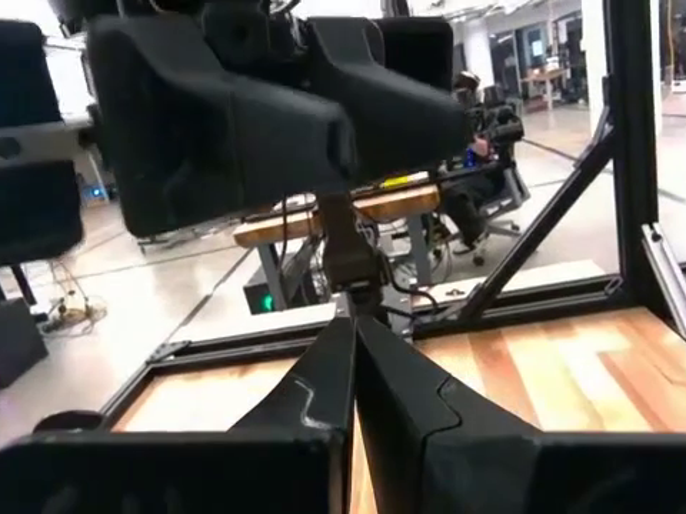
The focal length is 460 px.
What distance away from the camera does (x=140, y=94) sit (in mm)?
115

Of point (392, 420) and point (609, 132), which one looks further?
point (609, 132)

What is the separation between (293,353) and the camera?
0.709 metres

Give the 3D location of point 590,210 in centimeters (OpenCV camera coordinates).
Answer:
(176.6, -33.2, 339.0)

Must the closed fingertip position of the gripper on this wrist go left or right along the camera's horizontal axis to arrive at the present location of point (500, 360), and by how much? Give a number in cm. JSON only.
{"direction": "right", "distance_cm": 19.0}

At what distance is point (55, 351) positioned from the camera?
3386 mm

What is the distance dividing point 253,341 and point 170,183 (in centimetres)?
66.8

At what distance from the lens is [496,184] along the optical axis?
11.391 ft

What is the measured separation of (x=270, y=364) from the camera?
69.9cm

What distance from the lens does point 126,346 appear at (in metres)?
3.207

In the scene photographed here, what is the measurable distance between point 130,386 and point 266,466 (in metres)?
0.762

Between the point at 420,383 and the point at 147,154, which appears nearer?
the point at 420,383

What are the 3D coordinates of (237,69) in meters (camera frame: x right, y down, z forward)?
(-0.028, -0.050, 0.121)

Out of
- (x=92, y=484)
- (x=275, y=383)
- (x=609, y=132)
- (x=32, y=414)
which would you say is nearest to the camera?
(x=92, y=484)

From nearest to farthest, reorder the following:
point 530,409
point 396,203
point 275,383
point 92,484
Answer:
point 92,484, point 530,409, point 275,383, point 396,203

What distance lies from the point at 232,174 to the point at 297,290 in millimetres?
2009

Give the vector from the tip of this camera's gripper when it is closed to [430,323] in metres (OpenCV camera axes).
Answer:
(0.120, 0.075, 0.558)

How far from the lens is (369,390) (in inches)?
3.33

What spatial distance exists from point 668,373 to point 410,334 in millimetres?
299

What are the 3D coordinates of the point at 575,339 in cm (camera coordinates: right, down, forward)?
(28.8, 10.3, 58.9)

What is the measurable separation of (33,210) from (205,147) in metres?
0.055

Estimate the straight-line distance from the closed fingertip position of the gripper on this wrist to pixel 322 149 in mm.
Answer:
47

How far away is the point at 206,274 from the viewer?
4.391 m

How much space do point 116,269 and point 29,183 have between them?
5.580 m

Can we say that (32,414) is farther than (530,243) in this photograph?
Yes

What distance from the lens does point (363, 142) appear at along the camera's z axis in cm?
11.6

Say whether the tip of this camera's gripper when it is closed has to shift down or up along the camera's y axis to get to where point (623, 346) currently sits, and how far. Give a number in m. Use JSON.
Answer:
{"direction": "down", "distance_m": 0.085}
